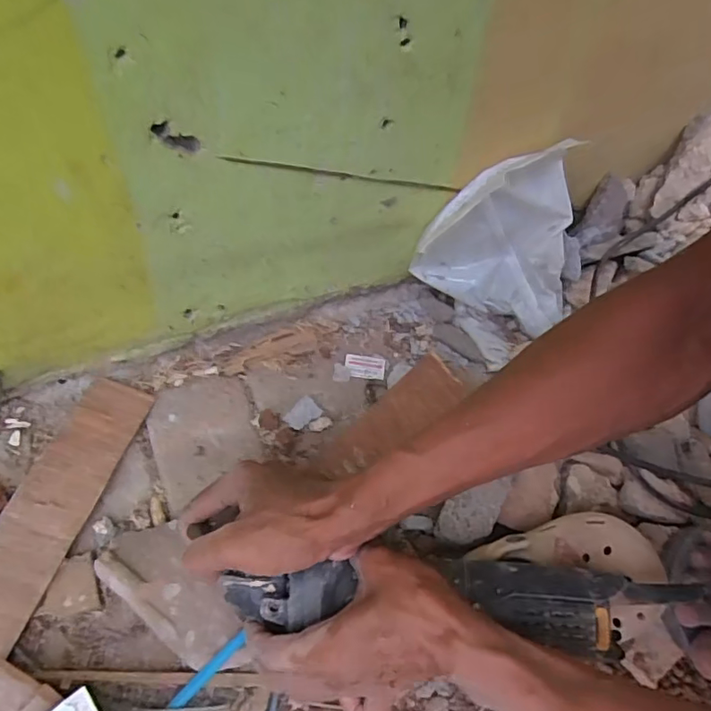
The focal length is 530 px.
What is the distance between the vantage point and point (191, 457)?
0.491 meters

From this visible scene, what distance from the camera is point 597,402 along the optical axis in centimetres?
30.5

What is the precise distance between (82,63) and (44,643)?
0.394 m

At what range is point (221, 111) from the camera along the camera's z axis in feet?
1.228

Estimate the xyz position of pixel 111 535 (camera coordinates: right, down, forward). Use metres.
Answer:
(-0.199, 0.147, 0.437)

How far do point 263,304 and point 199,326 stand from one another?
67mm

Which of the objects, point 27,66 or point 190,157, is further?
point 190,157

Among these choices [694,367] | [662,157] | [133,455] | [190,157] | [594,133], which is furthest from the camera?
[662,157]

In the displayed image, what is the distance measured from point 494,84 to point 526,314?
24.5 centimetres

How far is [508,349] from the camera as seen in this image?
59.1 cm

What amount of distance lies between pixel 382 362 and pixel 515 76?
0.294m

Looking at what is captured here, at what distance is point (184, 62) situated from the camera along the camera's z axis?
1.120ft

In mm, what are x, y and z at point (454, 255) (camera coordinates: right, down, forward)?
(109, -110, 592)

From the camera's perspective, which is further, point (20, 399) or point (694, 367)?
point (20, 399)

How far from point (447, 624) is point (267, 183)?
13.45 inches

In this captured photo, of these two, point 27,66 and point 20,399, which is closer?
point 27,66

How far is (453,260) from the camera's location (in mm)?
594

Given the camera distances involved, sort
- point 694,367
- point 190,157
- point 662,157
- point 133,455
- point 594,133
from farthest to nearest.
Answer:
point 662,157
point 594,133
point 133,455
point 190,157
point 694,367

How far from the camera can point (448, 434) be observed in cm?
32.1

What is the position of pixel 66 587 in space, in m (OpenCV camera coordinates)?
(-0.222, 0.178, 0.411)

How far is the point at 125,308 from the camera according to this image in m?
0.466

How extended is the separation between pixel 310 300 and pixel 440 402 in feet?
0.574

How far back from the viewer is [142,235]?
1.381 feet
